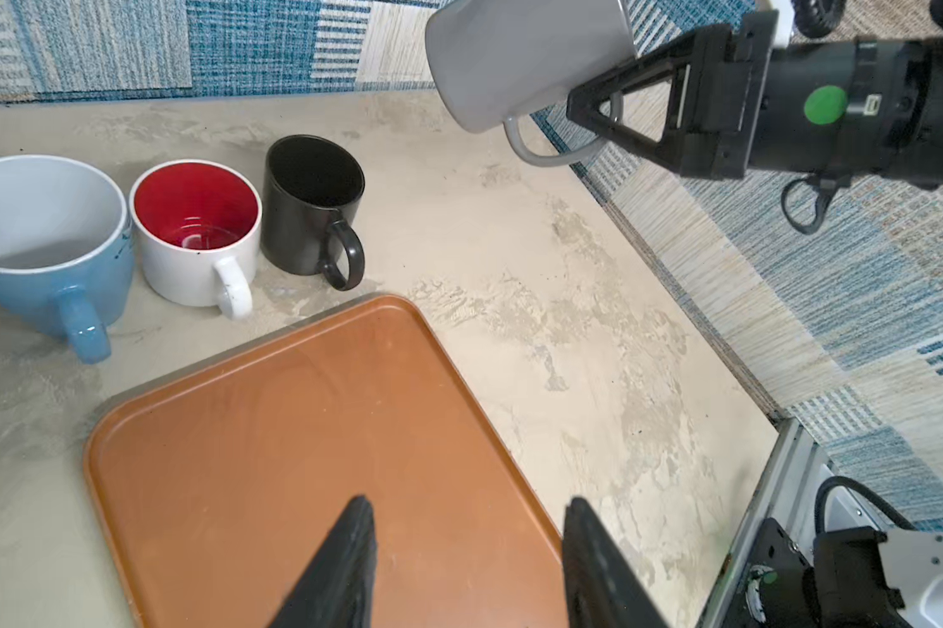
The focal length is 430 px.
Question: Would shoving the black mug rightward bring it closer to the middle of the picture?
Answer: yes

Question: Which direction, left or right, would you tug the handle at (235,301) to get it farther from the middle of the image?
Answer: left

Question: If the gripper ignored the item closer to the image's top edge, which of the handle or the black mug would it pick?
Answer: the handle

